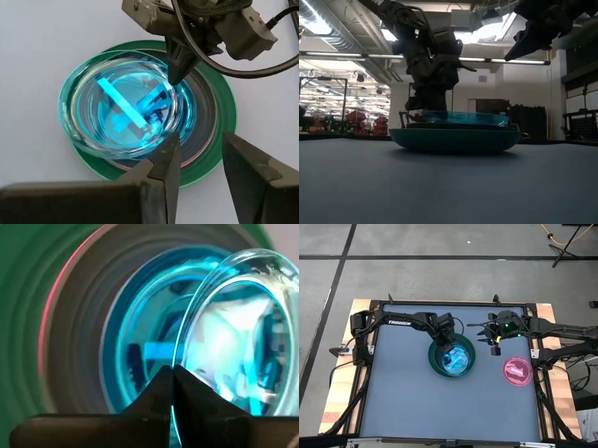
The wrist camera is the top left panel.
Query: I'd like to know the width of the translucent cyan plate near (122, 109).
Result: 0.199 m.
